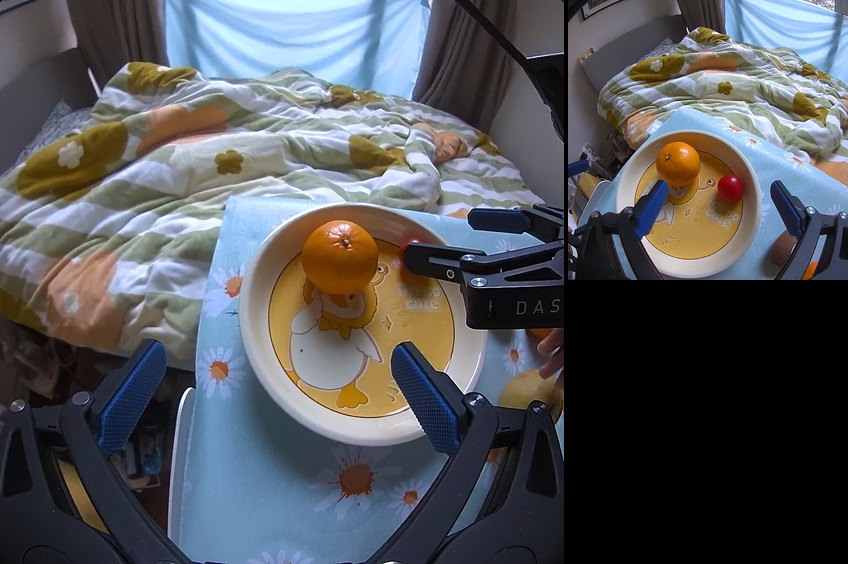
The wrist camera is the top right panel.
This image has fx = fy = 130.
[request] Distance of the small red tomato at (730,188) from the lens in m?
[reply] Approx. 0.149 m.
[request] What's the range from the camera to the cream plate at (752,171) in m?
[reply] Approx. 0.150 m.
[request] Width of the small red tomato at (730,188) please. In m, please.
[reply] Approx. 0.030 m.
[request] The cream plate at (752,171) and the brown kiwi at (783,249): distance in m?
[reply] Approx. 0.104 m.
[request] In the actual world, the small red tomato at (730,188) is how far from the rumpled flowered quilt at (739,88) in m?
[reply] Approx. 0.478 m.
